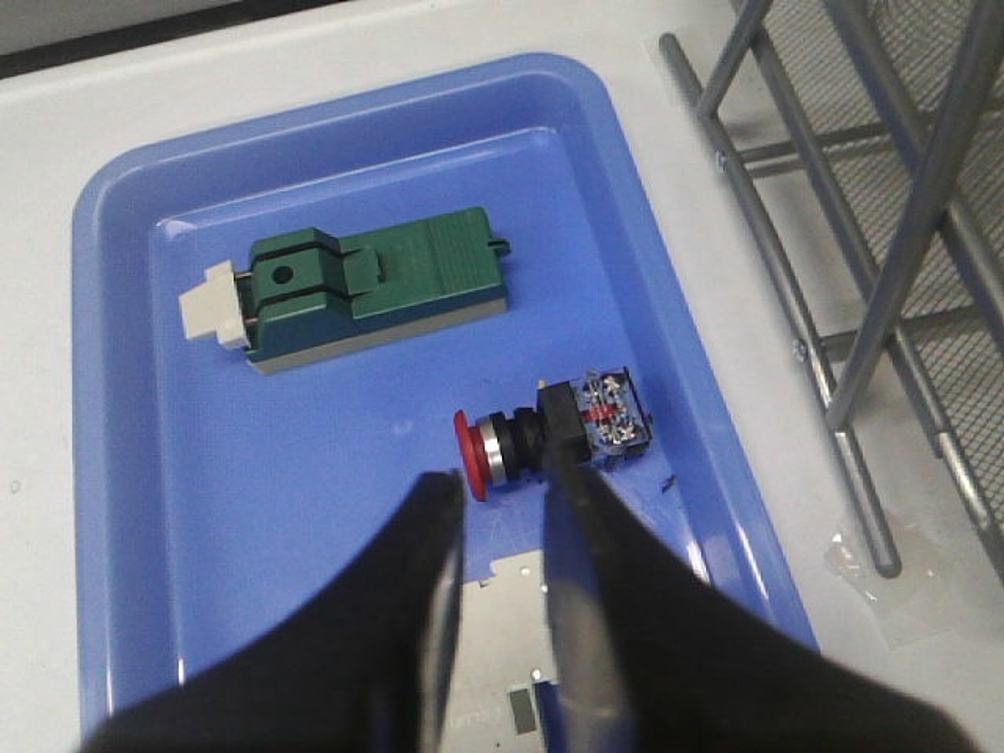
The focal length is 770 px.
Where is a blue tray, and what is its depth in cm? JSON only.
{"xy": [236, 485], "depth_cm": 33.9}
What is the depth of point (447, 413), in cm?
34.4
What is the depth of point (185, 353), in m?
0.37
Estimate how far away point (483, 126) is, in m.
0.39
